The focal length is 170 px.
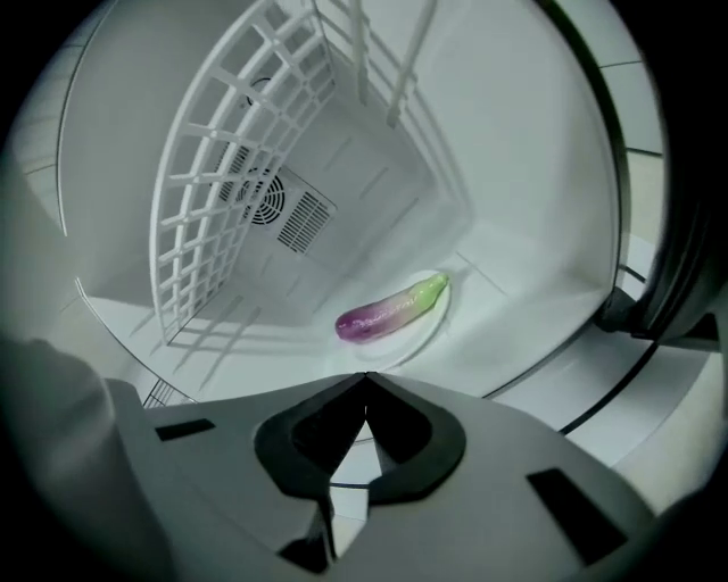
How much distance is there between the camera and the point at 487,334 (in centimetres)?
11.8

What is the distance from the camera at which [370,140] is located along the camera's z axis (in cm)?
16.4

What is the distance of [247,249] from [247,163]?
0.153 metres

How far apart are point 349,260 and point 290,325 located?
0.177m

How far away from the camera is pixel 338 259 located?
0.257 m

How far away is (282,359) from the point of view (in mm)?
263

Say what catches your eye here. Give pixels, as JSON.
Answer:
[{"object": "white plate", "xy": [415, 335]}]

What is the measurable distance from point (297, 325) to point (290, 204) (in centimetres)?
22.2

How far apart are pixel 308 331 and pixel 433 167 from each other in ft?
1.105

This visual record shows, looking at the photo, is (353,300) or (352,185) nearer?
(352,185)

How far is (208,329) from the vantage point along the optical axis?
20.0 centimetres

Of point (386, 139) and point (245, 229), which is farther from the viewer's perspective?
point (245, 229)

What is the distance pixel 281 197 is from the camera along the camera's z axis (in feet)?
0.652

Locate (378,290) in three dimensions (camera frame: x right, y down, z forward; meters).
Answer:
(0.018, 0.000, 0.274)

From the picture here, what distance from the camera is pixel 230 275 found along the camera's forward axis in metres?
0.253

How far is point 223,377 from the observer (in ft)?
0.585

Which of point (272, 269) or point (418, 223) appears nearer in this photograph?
point (418, 223)

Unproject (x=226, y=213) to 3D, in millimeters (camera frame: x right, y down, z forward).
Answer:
(-151, -84, 145)
